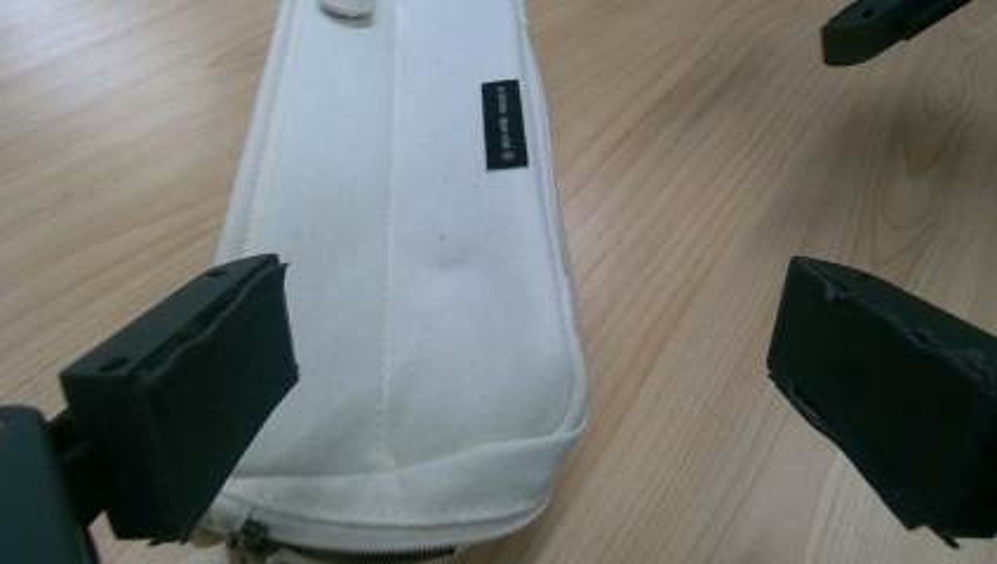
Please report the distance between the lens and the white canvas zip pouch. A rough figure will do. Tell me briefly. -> 12 cm or so.
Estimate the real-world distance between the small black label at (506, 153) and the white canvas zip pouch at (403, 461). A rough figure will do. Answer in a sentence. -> My estimate is 9 cm.
